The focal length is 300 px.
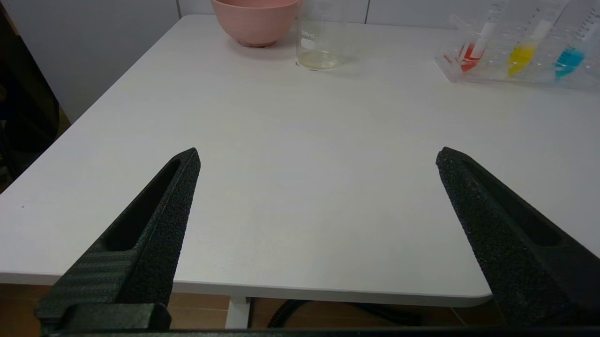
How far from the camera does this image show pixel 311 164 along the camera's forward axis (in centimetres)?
31.4

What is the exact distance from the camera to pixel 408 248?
0.24 metres

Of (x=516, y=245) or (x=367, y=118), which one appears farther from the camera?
(x=367, y=118)

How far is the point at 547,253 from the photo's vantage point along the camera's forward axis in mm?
70

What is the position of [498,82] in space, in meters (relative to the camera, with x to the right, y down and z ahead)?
(0.304, -0.126, 0.452)

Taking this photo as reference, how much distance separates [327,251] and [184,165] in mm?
165

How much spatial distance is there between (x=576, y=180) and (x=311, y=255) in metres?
0.29

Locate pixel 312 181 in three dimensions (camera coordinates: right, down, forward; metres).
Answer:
(0.015, 0.015, 0.295)

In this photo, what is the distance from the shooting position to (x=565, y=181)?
30.7cm

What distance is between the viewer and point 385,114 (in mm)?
383

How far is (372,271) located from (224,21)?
0.44 metres

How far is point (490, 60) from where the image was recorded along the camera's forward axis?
1.476 ft

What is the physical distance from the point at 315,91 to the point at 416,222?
230 millimetres

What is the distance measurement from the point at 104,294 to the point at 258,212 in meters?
0.20

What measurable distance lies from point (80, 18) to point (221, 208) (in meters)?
0.70

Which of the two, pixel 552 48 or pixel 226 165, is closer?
pixel 226 165

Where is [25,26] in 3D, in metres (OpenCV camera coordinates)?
(-0.639, -0.328, 0.706)

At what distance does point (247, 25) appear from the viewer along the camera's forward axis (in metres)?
0.48

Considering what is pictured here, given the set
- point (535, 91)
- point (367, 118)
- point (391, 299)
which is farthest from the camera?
point (535, 91)

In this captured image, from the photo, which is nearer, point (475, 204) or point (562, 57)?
point (475, 204)

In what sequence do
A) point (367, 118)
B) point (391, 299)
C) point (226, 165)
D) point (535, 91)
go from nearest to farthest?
1. point (391, 299)
2. point (226, 165)
3. point (367, 118)
4. point (535, 91)

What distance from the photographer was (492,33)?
1.387 feet

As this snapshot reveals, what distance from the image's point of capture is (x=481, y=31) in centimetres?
42.7
